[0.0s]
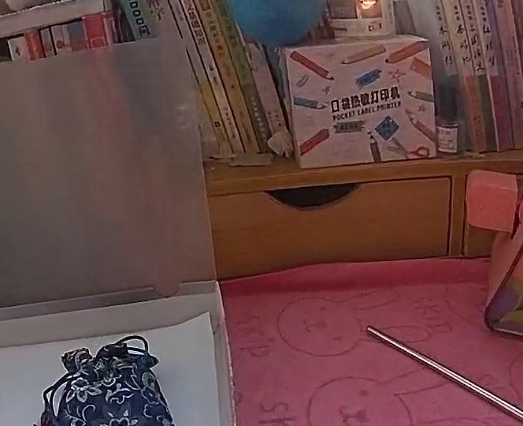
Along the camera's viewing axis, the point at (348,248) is 474 mm out.
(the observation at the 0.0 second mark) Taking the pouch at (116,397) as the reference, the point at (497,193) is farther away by 96 mm.
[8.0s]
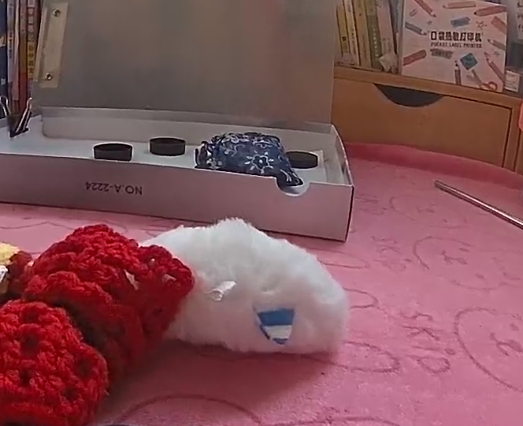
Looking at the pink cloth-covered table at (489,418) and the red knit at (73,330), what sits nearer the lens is the red knit.
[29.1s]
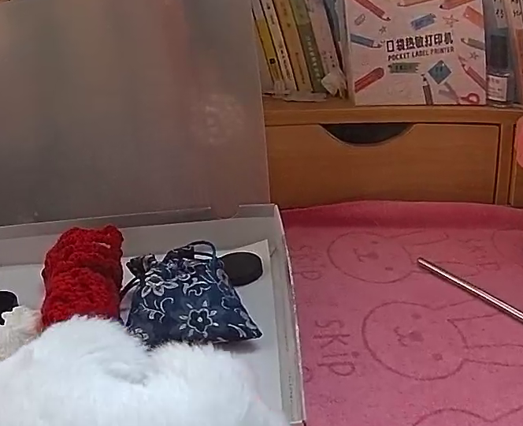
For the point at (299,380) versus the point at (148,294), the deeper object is the point at (148,294).
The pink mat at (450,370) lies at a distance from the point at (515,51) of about 297 mm.
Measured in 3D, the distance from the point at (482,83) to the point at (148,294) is 325 mm.
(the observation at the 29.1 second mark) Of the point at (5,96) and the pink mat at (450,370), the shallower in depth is the pink mat at (450,370).
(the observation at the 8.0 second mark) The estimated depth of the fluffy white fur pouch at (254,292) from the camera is 196 mm.
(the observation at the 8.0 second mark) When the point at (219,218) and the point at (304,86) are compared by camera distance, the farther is the point at (304,86).
